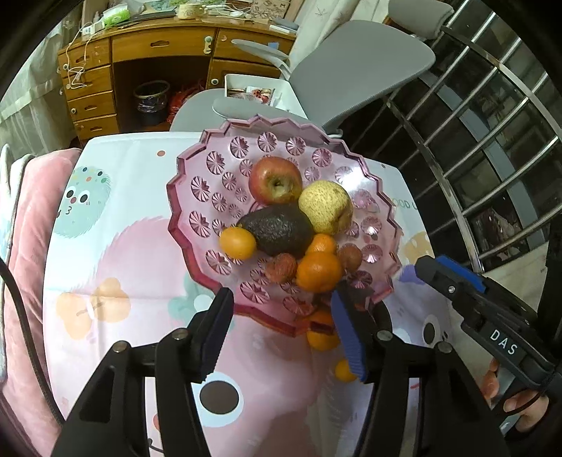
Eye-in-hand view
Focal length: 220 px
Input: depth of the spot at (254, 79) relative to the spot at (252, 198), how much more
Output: Roughly 14.6 inches
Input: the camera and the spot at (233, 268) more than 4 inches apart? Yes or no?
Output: Yes
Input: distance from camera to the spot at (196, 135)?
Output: Roughly 12.1 inches
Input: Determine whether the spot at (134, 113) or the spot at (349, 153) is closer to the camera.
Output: The spot at (349, 153)
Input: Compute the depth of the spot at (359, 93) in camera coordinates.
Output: Roughly 15.7 inches
